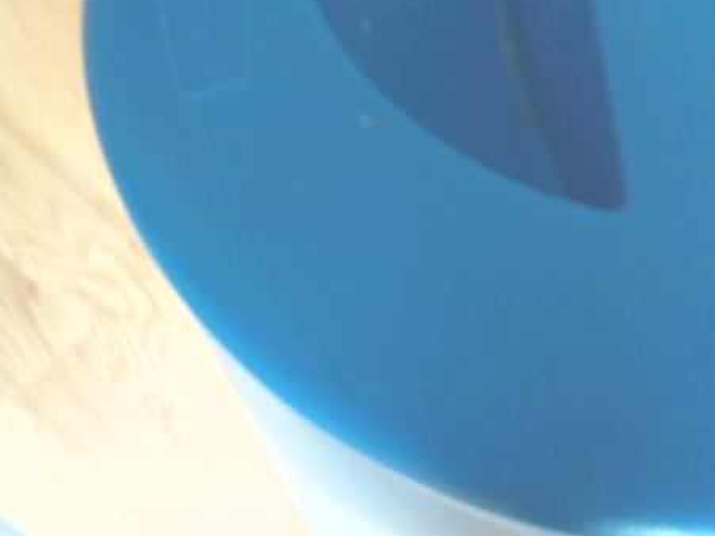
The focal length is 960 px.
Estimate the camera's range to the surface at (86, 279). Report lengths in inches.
I'd say 18.4 inches.
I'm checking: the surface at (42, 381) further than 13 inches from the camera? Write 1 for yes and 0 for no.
1
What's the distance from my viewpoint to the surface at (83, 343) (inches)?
Maybe 18.9 inches.
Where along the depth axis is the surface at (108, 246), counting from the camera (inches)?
Around 18.2 inches.
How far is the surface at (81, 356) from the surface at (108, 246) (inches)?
It's about 2.4 inches.
